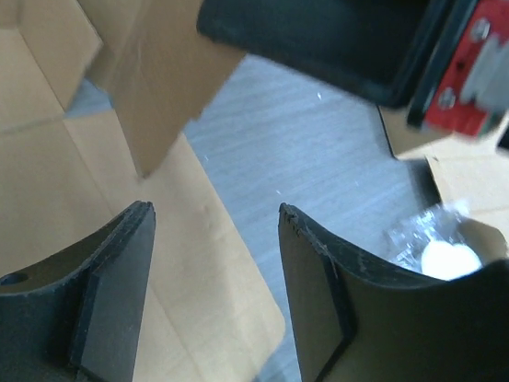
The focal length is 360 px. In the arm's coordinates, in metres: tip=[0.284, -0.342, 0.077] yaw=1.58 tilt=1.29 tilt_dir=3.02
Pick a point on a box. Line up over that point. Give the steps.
Box: pixel (28, 178)
Where the gripper would land: (216, 214)
Offset right in the image ≈ -0.077 m
Offset up in the image ≈ 0.025 m
Image right, in the arm's axes = (cos(yaw), sin(yaw)) = (cos(1.58), sin(1.58)) = (-0.009, 1.000)
Image up, in the arm's axes = (-sin(yaw), cos(yaw)) = (-1.000, -0.009)
Move = offset right × image right + offset up × image up = -0.077 × (-0.009, 1.000) + 0.025 × (-1.000, -0.009) = (-0.024, -0.077) m
New position = tip + move = (0.284, -0.342) + (-0.024, -0.077) = (0.260, -0.419) m
Distance to move = √((-0.024)² + (-0.077)²) = 0.081 m
Already lined up (within 0.02 m)? 0.081 ≥ 0.02, so no
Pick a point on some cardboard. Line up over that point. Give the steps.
Cardboard: pixel (472, 172)
Where the gripper would land: (216, 214)
Offset right in the image ≈ 0.277 m
Offset up in the image ≈ 0.079 m
Image right, in the arm's axes = (cos(yaw), sin(yaw)) = (cos(1.58), sin(1.58)) = (-0.009, 1.000)
Image up, in the arm's axes = (-sin(yaw), cos(yaw)) = (-1.000, -0.009)
Move = offset right × image right + offset up × image up = 0.277 × (-0.009, 1.000) + 0.079 × (-1.000, -0.009) = (-0.081, 0.276) m
New position = tip + move = (0.284, -0.342) + (-0.081, 0.276) = (0.203, -0.066) m
Distance to move = √((-0.081)² + 0.276²) = 0.288 m
Already lined up (within 0.02 m)? 0.288 ≥ 0.02, so no
